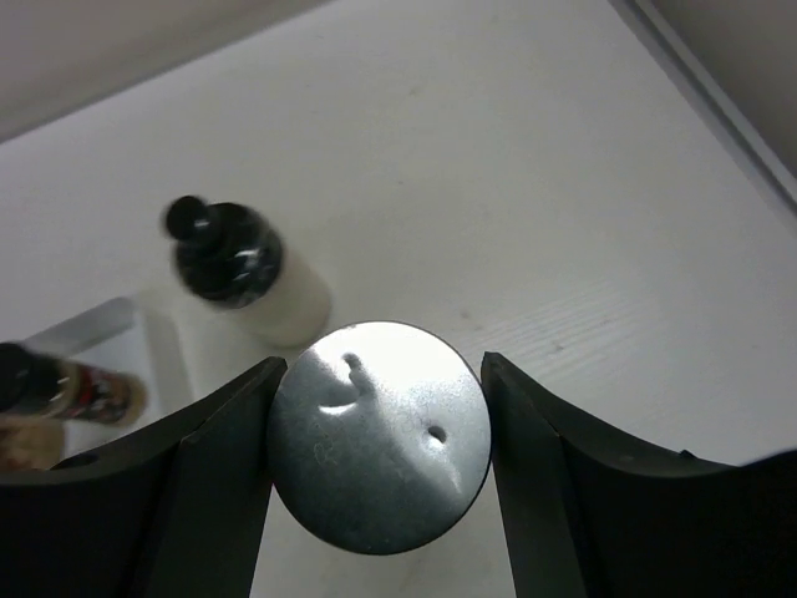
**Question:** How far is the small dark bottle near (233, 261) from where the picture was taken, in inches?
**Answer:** ~10 inches

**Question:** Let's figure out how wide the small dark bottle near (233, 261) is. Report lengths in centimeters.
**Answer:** ~5 centimeters

